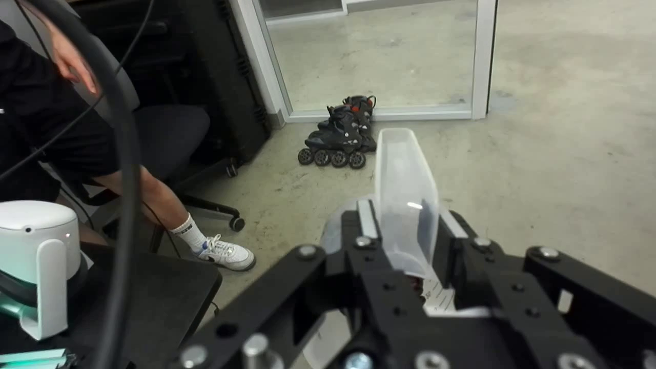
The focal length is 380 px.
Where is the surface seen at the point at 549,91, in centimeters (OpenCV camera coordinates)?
(121.7, -50.8, 206.2)

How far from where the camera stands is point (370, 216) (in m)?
0.151

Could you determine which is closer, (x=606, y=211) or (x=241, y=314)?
(x=241, y=314)

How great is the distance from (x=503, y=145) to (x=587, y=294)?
1895 mm

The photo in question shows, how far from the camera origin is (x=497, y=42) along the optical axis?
261.8cm

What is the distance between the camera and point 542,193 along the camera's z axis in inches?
60.74

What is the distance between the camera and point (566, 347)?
0.074m

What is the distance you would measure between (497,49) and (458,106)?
0.776 metres

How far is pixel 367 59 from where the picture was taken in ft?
9.210

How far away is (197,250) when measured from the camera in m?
1.538

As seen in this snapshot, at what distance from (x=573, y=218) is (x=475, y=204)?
0.348 m

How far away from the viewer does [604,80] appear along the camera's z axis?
80.47 inches

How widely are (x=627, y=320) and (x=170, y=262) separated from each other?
1.735 ft

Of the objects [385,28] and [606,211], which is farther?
[385,28]

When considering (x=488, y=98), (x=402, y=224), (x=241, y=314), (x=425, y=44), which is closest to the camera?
(x=241, y=314)

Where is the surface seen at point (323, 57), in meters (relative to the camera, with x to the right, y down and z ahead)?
(-0.031, -1.007, 2.981)

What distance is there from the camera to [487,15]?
65.00 inches
